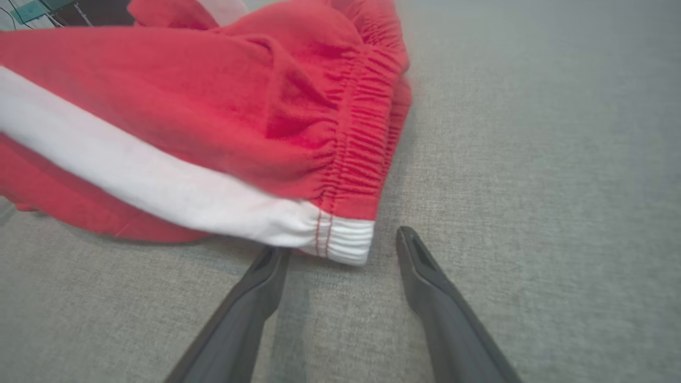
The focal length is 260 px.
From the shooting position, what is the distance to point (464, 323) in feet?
0.222

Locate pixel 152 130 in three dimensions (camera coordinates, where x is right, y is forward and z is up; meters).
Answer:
(-0.061, 0.084, 0.027)

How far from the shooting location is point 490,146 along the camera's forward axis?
0.119 m

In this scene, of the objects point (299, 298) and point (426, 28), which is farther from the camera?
point (426, 28)

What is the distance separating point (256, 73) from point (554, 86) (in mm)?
150

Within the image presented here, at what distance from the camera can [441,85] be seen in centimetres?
15.3

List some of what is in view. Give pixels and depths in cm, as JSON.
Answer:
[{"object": "garment", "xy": [213, 122], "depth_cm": 8.2}]

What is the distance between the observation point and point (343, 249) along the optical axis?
0.086m

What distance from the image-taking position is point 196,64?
0.084 m

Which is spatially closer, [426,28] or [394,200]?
[394,200]

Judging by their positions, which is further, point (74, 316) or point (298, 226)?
point (74, 316)

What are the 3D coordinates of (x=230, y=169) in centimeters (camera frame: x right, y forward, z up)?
(-3.5, 8.3, 1.4)

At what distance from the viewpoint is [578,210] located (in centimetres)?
9.4

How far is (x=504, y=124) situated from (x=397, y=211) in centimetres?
7.1

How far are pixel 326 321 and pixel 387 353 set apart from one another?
2.3 cm

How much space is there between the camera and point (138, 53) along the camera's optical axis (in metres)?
0.086

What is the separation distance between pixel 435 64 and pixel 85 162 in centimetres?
18.9

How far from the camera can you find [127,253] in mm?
134
